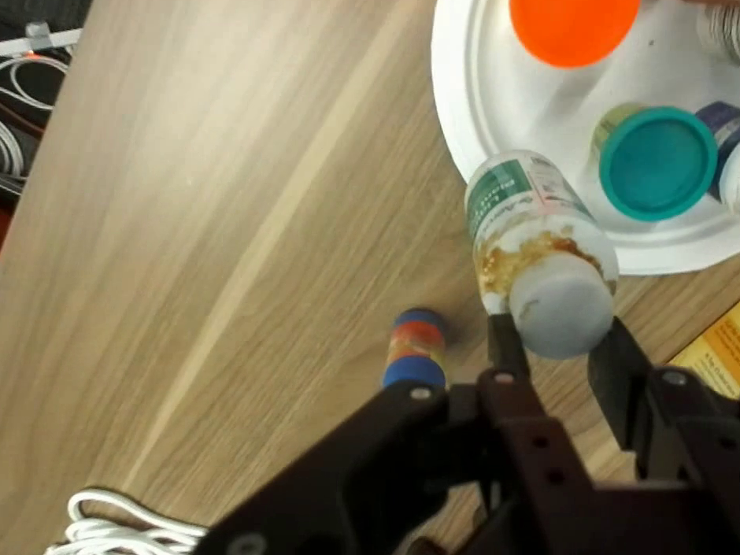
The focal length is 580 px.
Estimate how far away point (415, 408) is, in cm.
11.4
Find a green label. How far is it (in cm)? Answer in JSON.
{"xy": [503, 182], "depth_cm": 20.1}
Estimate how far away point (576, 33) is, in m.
0.233
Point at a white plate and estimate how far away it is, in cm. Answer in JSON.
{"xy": [514, 103], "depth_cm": 29.6}
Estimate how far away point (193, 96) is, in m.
0.299
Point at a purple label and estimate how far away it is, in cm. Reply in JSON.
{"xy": [730, 123], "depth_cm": 26.1}
